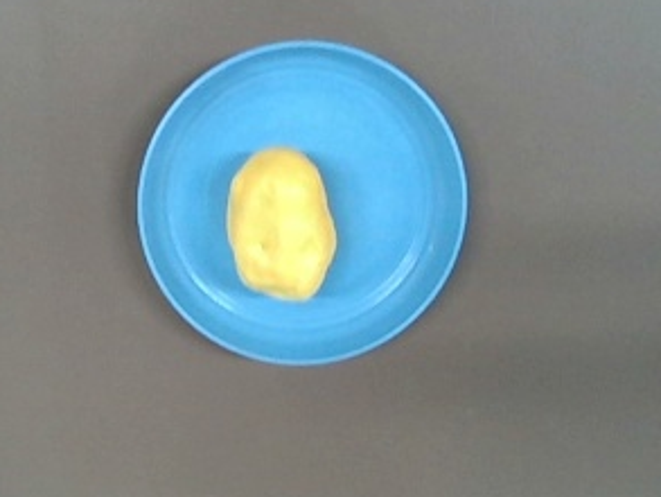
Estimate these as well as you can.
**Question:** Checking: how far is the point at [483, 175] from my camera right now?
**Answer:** The distance from the camera to the point at [483, 175] is 0.558 metres.

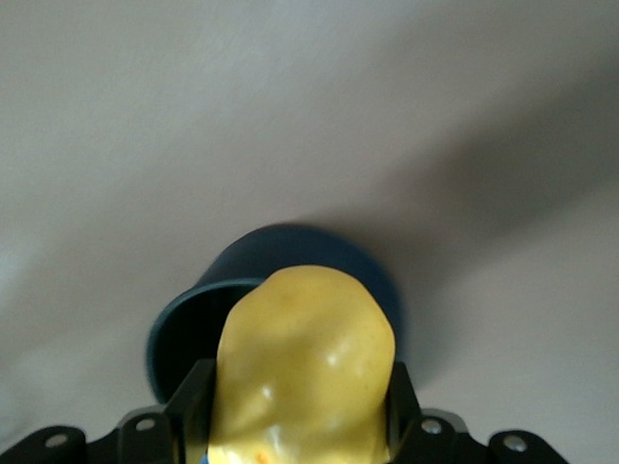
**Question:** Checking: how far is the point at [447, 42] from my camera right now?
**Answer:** The distance from the camera to the point at [447, 42] is 0.245 metres.

